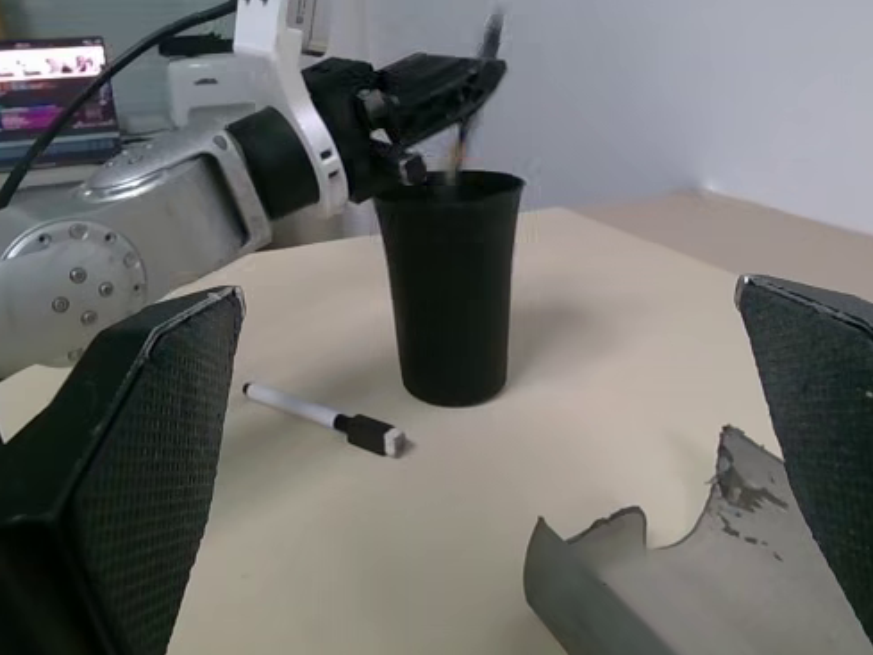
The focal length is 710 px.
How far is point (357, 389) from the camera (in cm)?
40.5
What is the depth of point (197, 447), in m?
0.083
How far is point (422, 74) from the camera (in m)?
0.321
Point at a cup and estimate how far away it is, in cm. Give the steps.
Location: (448, 306)
Endpoints: (391, 289), (509, 289)
Size in the image = 509 - 391 = 118 px
Real size ≈ 6.2 cm
Depth = focal length · real size / size in the image = 710 · 6.2 / 118 = 37.3 cm
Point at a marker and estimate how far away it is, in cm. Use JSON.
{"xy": [377, 436], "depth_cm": 33.8}
